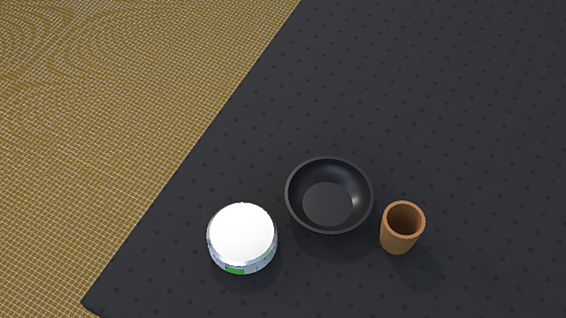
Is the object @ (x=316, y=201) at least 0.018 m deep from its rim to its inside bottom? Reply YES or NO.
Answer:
YES
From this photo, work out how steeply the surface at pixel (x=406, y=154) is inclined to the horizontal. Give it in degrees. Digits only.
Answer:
0
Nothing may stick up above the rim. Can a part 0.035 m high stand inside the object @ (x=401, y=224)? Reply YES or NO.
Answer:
YES
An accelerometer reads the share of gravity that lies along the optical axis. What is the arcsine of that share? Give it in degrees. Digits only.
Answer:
58
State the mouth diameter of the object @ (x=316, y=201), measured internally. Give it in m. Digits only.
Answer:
0.103
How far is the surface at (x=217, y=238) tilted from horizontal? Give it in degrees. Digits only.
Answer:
0
